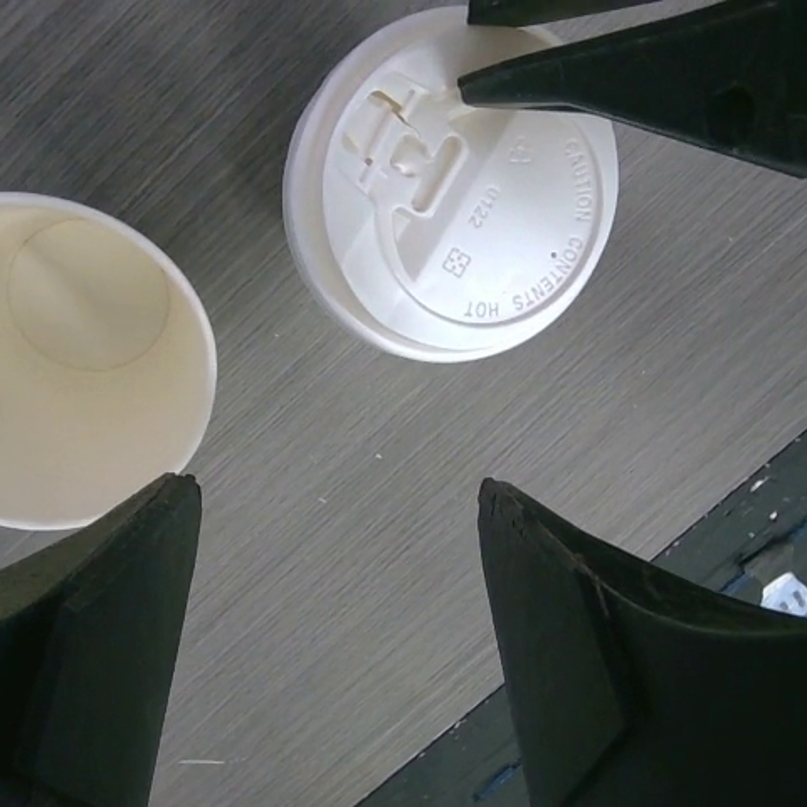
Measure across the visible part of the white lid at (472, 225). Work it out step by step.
Actual size ≈ 8.3 cm
Edge pixels: (358, 49), (540, 330)
Size in pixels = √((540 − 358)² + (330 − 49)²) = 335 px
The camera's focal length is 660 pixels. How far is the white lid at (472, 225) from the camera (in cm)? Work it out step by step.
Distance = focal length × actual size / size in pixels = 660 × 8.3 / 335 = 16.4 cm
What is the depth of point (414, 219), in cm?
16.2
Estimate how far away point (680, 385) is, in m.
0.349
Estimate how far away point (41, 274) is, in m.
0.253
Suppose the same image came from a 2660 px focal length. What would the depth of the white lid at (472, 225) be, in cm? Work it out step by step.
Distance = focal length × actual size / size in pixels = 2660 × 8.3 / 335 = 65.9 cm
